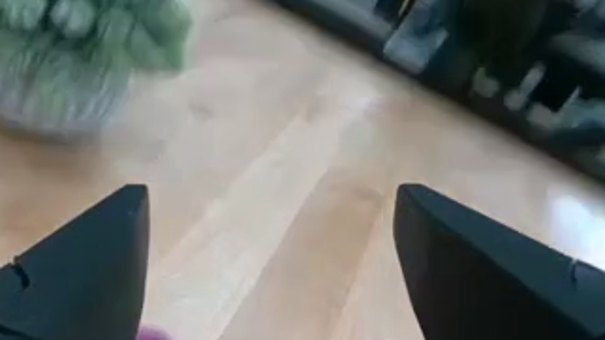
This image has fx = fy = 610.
Question: Has point column 166, row 177 got more than 60 cm of space between it and the camera?
Answer: no

Question: Has point column 282, row 237 got more than 83 cm of space between it and the camera?
Answer: no

Question: Has point column 76, row 66 got more than 10 cm of space between it and the camera?
Answer: yes

Question: Has point column 230, row 57 got more than 40 cm of space between it and the camera?
Answer: yes

Question: Has point column 79, row 145 got more than 20 cm of space between it and the camera?
Answer: yes

